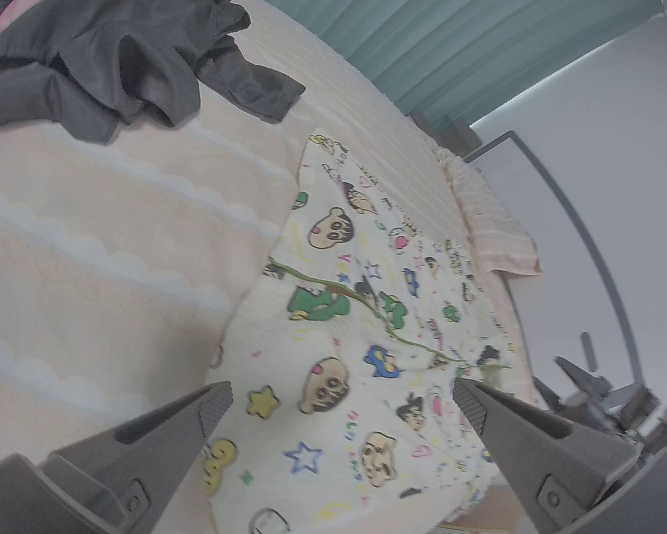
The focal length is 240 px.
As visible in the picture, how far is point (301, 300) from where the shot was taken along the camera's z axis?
18.6cm

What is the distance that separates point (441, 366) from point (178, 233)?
35.8 centimetres

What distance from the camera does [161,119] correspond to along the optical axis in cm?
16.5

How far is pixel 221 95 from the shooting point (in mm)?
233

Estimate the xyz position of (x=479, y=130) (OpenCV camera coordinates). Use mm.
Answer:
(990, -938, 1301)

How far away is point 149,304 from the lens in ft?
0.395

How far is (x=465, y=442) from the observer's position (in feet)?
0.888

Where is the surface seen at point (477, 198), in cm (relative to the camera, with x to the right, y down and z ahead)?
(58.1, -27.8, 83.5)

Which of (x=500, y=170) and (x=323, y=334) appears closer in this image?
(x=323, y=334)

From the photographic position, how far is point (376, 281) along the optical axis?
28.0cm

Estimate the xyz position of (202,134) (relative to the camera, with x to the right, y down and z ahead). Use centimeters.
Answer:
(-12.9, -13.0, 19.5)

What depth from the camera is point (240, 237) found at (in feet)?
0.596

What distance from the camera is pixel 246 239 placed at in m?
0.185

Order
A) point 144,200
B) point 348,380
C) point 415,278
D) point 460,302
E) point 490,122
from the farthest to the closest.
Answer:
point 490,122, point 460,302, point 415,278, point 348,380, point 144,200

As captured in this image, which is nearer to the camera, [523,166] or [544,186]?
[544,186]

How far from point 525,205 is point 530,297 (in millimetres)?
477

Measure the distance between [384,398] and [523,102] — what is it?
190.7cm

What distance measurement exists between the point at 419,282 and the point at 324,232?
0.197 metres

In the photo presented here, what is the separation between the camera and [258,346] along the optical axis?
154 millimetres

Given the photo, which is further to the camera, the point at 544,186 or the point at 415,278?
the point at 544,186

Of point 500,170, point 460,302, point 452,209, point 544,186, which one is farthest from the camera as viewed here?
point 500,170

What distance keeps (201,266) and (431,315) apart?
1.024ft

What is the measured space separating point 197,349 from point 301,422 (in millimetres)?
88
